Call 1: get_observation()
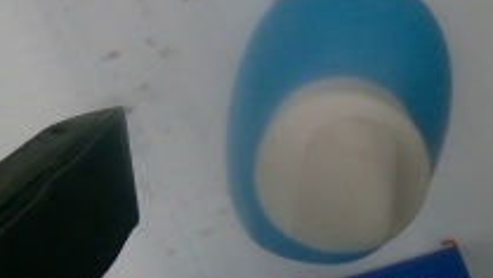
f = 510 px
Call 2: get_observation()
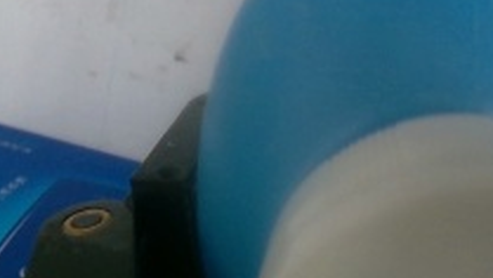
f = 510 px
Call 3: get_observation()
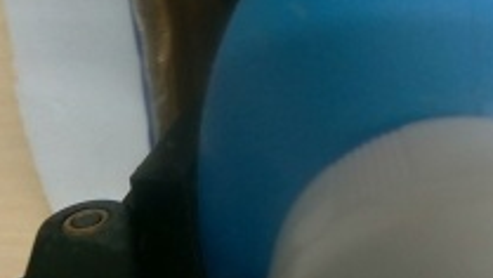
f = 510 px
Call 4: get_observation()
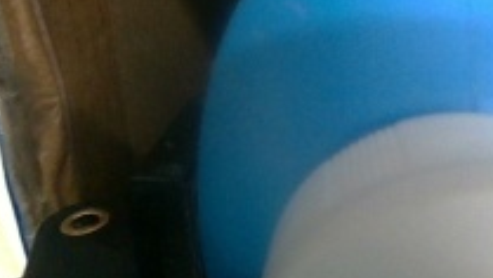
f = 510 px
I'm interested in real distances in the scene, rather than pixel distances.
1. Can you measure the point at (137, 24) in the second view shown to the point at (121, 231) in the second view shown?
Around 26.5cm.
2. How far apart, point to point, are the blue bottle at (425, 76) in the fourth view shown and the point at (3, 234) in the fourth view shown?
Around 29.3cm.
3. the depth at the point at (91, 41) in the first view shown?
Around 29.1cm.
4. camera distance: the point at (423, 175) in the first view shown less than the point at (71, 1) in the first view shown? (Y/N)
Y.
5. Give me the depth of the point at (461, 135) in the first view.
Around 27.9cm.
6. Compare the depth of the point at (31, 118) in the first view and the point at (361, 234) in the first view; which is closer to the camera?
The point at (361, 234) in the first view.
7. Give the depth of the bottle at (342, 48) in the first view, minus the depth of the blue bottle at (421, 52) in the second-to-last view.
3.3cm.
